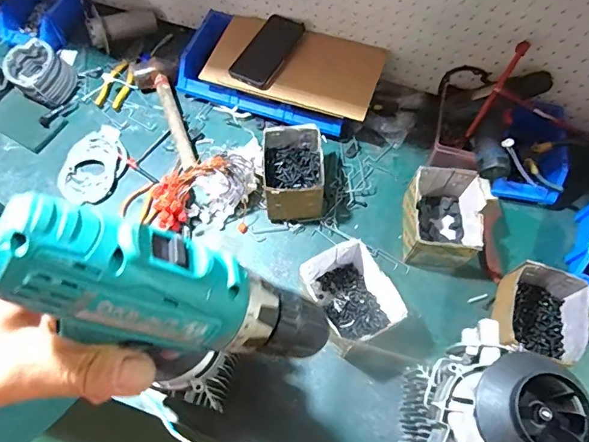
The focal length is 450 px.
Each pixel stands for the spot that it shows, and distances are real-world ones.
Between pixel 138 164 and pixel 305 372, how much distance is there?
1.622ft

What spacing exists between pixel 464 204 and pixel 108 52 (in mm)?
797

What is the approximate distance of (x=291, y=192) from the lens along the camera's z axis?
74.0 centimetres

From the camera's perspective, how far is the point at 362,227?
816 mm

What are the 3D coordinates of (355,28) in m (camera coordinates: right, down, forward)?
(0.115, -0.364, 0.855)

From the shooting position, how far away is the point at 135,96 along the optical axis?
0.937 metres

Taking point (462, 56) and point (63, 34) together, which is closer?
point (462, 56)

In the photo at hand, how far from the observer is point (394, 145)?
887 mm

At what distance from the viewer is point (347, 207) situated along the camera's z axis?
32.78 inches

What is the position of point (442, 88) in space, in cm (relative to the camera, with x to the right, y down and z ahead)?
(29.2, -26.1, 89.5)

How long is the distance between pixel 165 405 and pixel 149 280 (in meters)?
0.563

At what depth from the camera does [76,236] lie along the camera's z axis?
0.626 feet

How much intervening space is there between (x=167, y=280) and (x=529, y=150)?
0.780 m

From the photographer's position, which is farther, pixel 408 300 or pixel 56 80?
pixel 56 80

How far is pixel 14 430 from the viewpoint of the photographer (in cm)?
26.0

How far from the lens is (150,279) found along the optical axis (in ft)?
0.676

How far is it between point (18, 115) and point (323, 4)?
63.8cm

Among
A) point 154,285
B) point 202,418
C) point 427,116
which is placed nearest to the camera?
point 154,285

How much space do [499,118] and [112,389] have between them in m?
0.758

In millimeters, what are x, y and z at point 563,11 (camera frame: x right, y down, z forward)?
(414, -322, 697)

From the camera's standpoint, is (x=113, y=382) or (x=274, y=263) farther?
(x=274, y=263)

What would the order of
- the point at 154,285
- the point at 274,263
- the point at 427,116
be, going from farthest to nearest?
the point at 427,116
the point at 274,263
the point at 154,285

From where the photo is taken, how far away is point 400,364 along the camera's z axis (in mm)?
704
